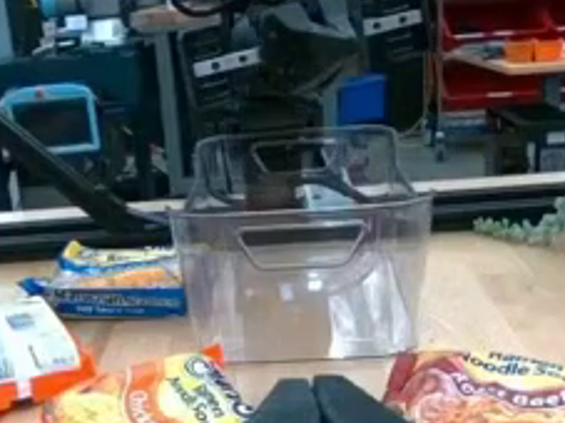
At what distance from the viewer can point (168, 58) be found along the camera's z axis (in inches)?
111.49

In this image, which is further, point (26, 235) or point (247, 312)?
point (26, 235)

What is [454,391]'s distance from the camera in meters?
0.40

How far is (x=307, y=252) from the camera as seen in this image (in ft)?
1.56

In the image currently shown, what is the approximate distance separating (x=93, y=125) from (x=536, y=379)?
97.17 inches

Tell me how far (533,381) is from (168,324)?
282 mm

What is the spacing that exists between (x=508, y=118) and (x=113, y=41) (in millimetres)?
1493

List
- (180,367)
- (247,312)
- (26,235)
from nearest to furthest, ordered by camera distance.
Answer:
(180,367)
(247,312)
(26,235)

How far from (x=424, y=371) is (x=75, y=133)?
246.1 cm

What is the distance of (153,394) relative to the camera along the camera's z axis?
415 millimetres

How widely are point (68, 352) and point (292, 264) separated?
0.495ft

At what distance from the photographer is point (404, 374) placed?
1.378ft

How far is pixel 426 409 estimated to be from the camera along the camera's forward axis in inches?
15.20

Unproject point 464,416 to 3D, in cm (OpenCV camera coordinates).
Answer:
(8.4, 9.7, 37.8)

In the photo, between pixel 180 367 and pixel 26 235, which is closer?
pixel 180 367

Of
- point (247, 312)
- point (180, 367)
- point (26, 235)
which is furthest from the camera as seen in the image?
point (26, 235)

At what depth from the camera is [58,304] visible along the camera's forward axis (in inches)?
23.37

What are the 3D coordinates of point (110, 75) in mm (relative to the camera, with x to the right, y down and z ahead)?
(-595, -461, 2779)

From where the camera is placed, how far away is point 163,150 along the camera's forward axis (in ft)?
10.24

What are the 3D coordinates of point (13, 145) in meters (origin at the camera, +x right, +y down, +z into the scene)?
(-0.244, -0.059, 0.720)

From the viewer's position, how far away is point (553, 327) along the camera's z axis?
54.8 cm

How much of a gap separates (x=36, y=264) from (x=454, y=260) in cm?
37.3
